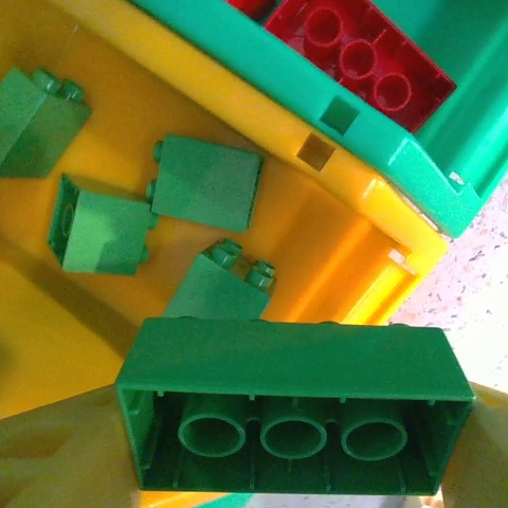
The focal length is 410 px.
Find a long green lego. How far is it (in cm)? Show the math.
Position in the image: (295, 370)
Opposite edges: (118, 403), (471, 409)
Size in the image = sqrt((471 - 118)**2 + (409 - 403)**2) = 353 px
Real size ~ 6.4 cm
Distance from the camera = focal length * real size / size in the image = 410 * 6.4 / 353 = 7.4 cm
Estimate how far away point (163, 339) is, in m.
0.079
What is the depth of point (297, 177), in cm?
17.1
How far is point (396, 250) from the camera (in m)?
0.133
